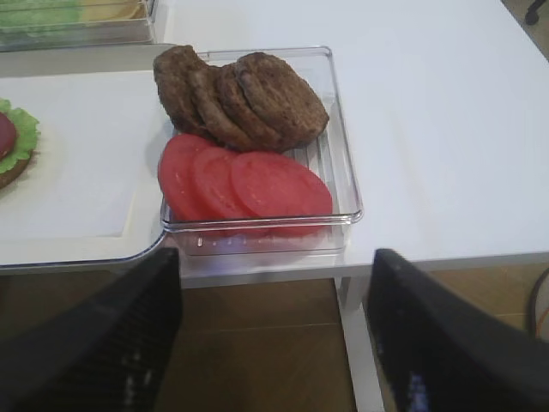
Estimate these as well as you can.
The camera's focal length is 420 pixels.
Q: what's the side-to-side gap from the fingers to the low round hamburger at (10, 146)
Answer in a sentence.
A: Relative to the jaws, the side-to-side position of the low round hamburger at (10, 146) is 8.4 in left.
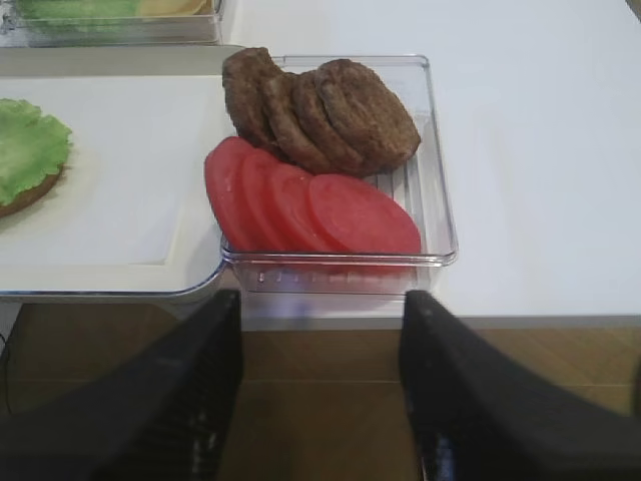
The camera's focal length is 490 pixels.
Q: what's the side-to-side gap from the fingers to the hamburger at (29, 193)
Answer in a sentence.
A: Relative to the jaws, the side-to-side position of the hamburger at (29, 193) is 7.9 in left.
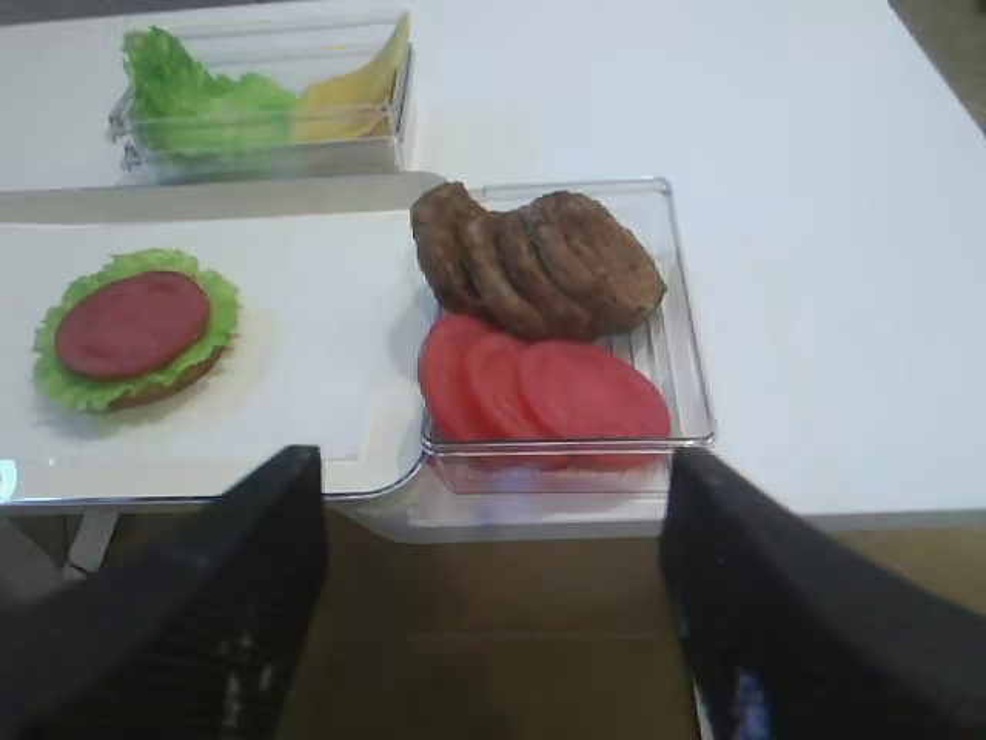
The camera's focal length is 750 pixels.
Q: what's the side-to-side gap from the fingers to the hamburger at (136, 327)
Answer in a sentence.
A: Relative to the jaws, the side-to-side position of the hamburger at (136, 327) is 7.9 in left.
